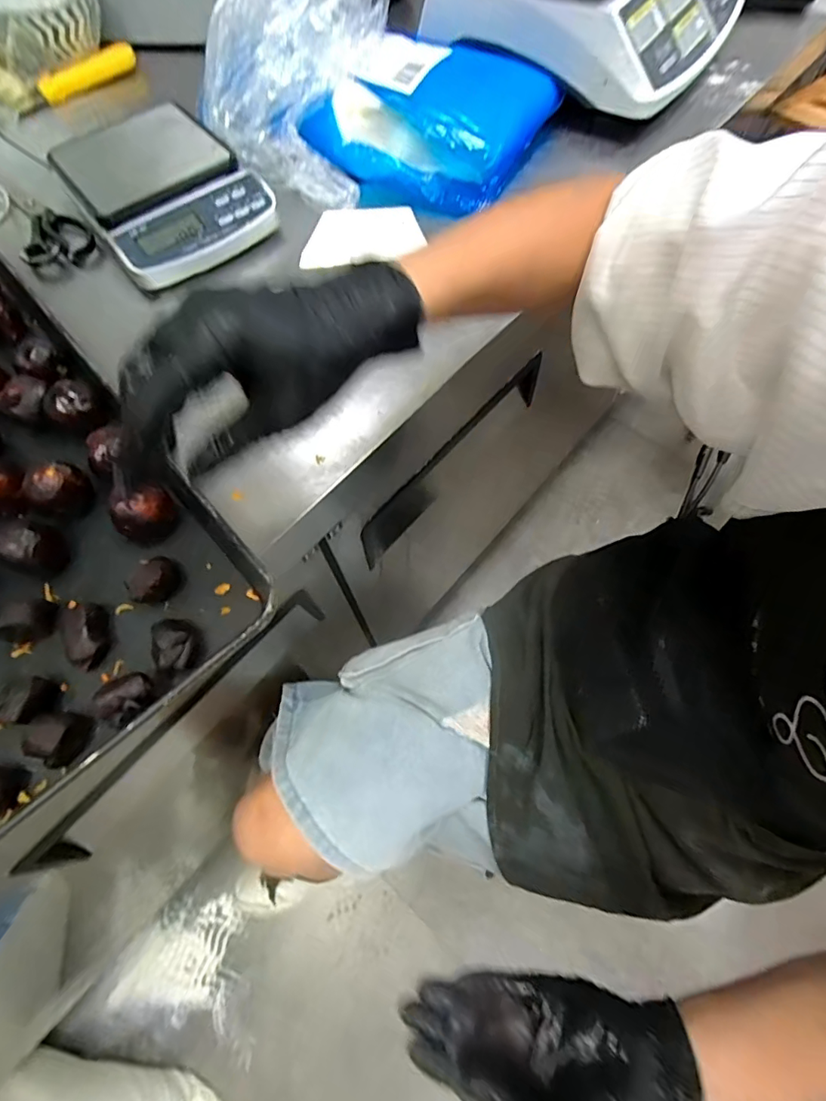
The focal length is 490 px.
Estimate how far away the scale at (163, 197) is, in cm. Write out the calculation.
Edges: (122, 120), (221, 265)
True size: about 17.6 cm
Size in the image = sqrt((221 - 122)^2 + (265 - 120)^2) = 176 px
Distance from the camera = focal length * true size / size in the image = 490 * 17.6 / 176 = 49.0 cm
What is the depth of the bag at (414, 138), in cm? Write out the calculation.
Edges: (366, 204), (513, 56)
True size: about 22.1 cm
Size in the image = sqrt((513 - 366)^2 + (204 - 56)^2) = 209 px
Distance from the camera = focal length * true size / size in the image = 490 * 22.1 / 209 = 51.8 cm
